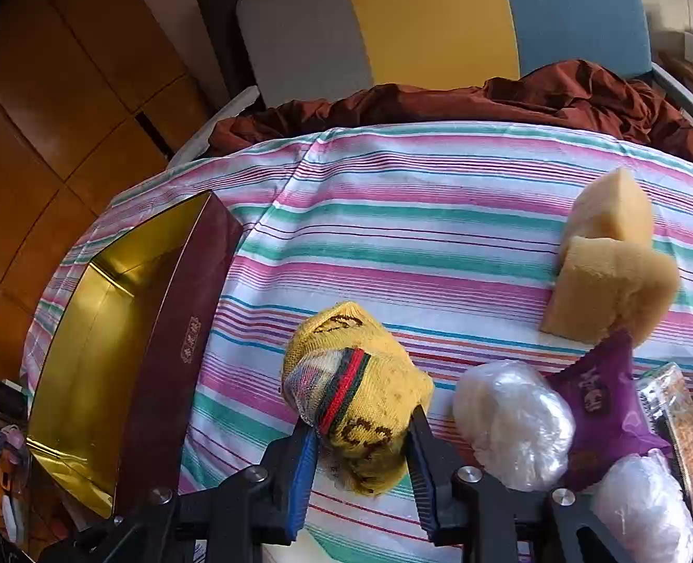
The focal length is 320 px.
Compute the depth of the point at (357, 152) in camera coordinates. Measure in millimetres. Return JSON.
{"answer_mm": 312}
The point at (159, 196) is it farther from camera than the point at (241, 267)? Return JSON.
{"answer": true}
So how far is the point at (159, 196) from the point at (317, 112), in millimetres? Return JSON.
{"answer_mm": 315}
Between the point at (456, 84) and the point at (317, 406), what's closest to the camera? Return JSON.
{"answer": "point at (317, 406)"}
